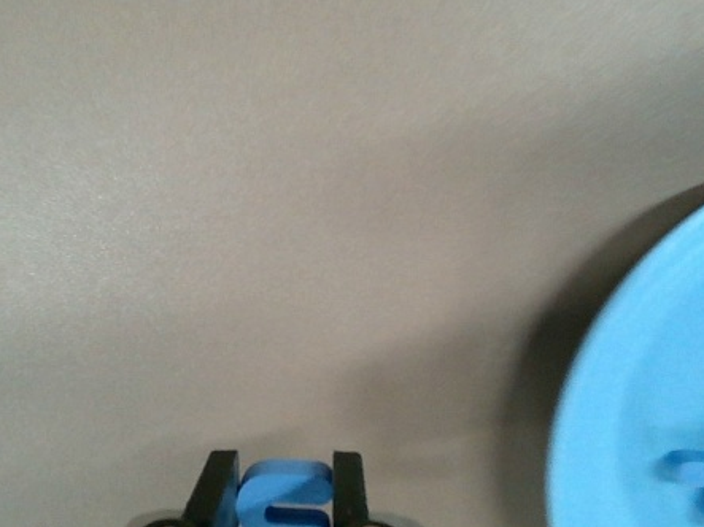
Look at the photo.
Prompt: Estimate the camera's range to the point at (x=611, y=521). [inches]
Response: Roughly 8 in.

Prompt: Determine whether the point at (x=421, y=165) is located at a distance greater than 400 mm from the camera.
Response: No.

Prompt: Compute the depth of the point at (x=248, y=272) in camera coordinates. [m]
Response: Roughly 0.20 m.

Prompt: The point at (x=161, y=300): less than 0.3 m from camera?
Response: Yes.

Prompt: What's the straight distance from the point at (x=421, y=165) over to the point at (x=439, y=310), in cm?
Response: Roughly 5 cm.

